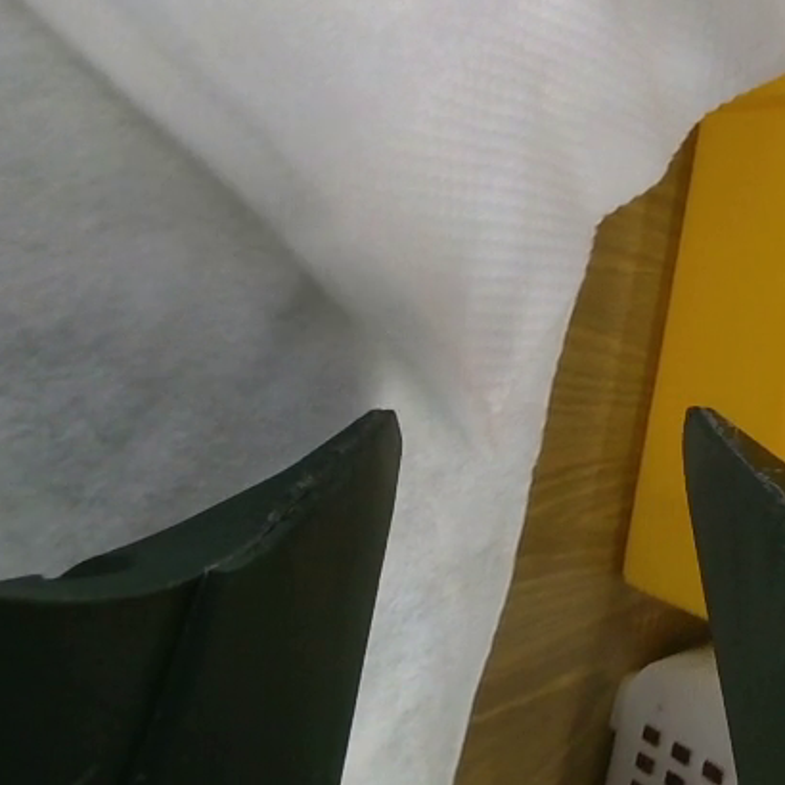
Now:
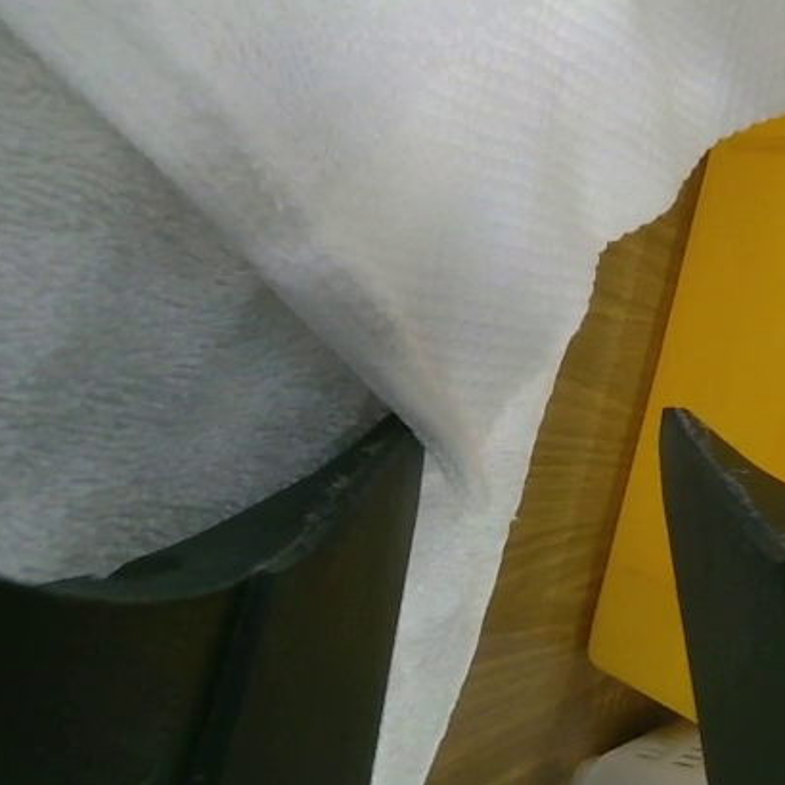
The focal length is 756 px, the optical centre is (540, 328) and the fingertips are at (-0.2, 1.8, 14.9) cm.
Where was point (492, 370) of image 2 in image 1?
[503, 335]
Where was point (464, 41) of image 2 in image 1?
[455, 49]
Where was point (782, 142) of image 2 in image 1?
[767, 101]
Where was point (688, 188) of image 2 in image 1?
[681, 155]
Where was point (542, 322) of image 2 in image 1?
[546, 290]
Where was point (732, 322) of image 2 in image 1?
[732, 268]
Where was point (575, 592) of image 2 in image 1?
[607, 520]
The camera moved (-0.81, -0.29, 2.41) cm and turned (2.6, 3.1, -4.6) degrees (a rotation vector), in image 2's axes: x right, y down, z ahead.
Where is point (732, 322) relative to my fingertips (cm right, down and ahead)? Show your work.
Same point in image 1: (732, 268)
Lens distortion: small
Without the rotation = (732, 268) rotated by (-2.6, -3.1, 4.6) degrees = (691, 317)
Disparity in x = 691 - 732 = -41 px
Pixels from centre = 691 - 540 = 151 px
Depth = (focal length × move right - pixels from centre × move ahead) / disparity = (756 × (-0.81) - 151 × 2.41) / (-41) = (-612.36 - 363.91) / (-41) = -976.27 / (-41) = 23.8 cm
Right of the camera = (x - centre x) × depth / focal length = (732 - 540) × 23.8 / 756 = 6.0 cm
Down from the camera = (y - centre y) × depth / focal length = (322 - 328) × 23.8 / 756 = -0.2 cm
From the fingertips = (right, down, depth) - fingertips = (6.0, -0.2, 23.8) - (-0.2, 1.8, 14.9) = (6.2, -2.0, 8.9) cm
Between the fingers? no
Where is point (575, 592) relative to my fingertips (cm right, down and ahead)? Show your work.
Same point in image 1: (607, 520)
Lens distortion: small
Without the rotation = (607, 520) rotated by (-2.6, -3.1, 4.6) degrees = (549, 560)
Disparity in y = 560 - 592 = -32 px
Pixels from centre = 560 - 328 = 232 px
Depth = (focal length × move down - pixels from centre × move ahead) / disparity = (756 × (-0.29) - 232 × 2.41) / (-32) = (-219.24 - 559.12) / (-32) = -778.36 / (-32) = 24.3 cm
Right of the camera = (x - centre x) × depth / focal length = (575 - 540) × 24.3 / 756 = 1.1 cm
Down from the camera = (y - centre y) × depth / focal length = (592 - 328) × 24.3 / 756 = 8.5 cm
From the fingertips = (right, down, depth) - fingertips = (1.1, 8.5, 24.3) - (-0.2, 1.8, 14.9) = (1.3, 6.7, 9.4) cm
Between the fingers? no
